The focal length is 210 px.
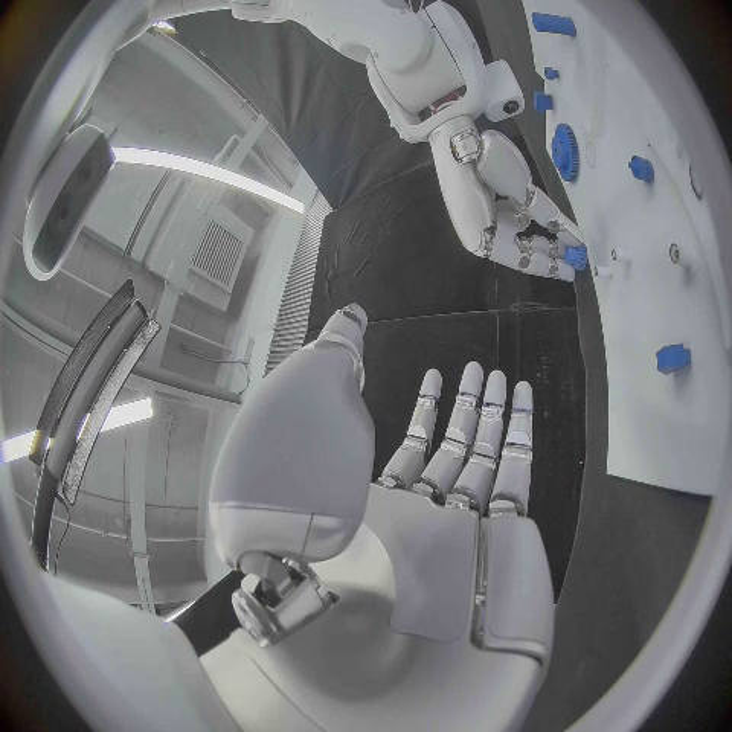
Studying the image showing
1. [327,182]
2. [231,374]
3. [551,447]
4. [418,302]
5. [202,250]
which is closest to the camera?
[551,447]

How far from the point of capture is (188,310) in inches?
65.47

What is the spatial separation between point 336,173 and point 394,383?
117.8cm

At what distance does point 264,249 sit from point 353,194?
138.7 centimetres

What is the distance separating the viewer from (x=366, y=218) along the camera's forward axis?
3.744ft

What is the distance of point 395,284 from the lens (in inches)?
36.16

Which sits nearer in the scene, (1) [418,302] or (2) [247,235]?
(1) [418,302]

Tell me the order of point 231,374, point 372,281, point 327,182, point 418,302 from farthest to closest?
point 231,374, point 327,182, point 372,281, point 418,302

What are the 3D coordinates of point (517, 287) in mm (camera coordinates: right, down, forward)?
(502, -222, 583)

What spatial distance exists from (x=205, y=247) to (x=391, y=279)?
188.4 cm

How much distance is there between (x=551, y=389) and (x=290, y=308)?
1.618m

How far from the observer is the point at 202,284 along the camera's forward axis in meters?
1.567

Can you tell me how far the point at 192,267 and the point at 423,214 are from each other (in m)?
2.008

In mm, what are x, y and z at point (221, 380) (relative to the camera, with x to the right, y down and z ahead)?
(-1734, 112, 2043)

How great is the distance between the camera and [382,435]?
78.1 centimetres

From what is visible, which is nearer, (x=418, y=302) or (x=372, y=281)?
(x=418, y=302)

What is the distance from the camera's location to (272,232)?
6.825 feet

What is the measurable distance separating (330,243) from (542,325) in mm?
1313

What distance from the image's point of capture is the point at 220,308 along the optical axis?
1.849 metres

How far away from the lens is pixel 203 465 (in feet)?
5.816

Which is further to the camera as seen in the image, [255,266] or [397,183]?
[255,266]

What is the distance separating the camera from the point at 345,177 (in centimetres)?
115.7

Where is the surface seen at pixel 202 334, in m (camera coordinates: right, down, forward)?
(-1.873, -0.300, 1.836)
